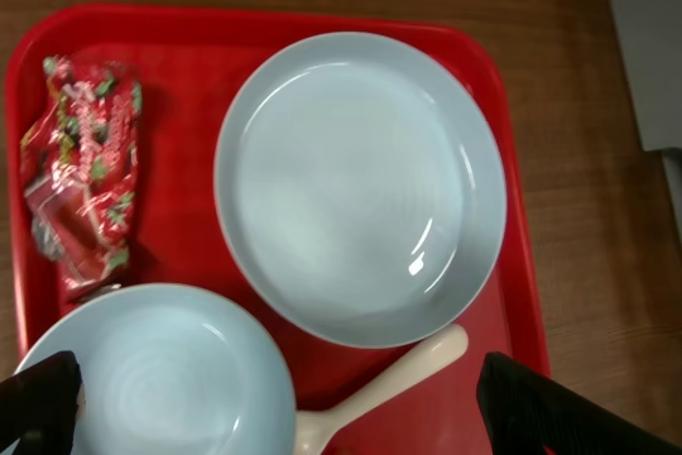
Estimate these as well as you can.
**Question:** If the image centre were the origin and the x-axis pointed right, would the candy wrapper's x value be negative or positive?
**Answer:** negative

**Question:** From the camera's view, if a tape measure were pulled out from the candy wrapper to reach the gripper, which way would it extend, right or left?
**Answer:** right

